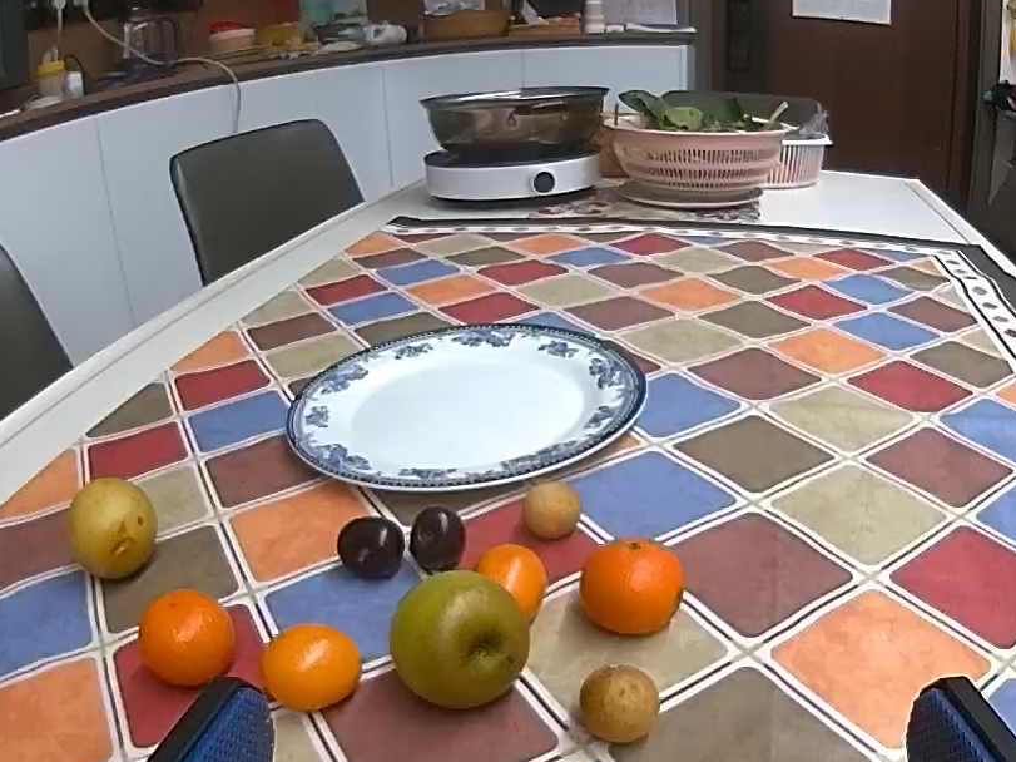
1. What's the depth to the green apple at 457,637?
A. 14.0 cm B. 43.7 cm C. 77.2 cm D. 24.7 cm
D.
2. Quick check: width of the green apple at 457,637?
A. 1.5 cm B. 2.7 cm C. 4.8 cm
C.
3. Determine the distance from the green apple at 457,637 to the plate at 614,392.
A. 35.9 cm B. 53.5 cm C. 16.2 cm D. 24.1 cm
D.
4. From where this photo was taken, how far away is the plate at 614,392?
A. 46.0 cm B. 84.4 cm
A.
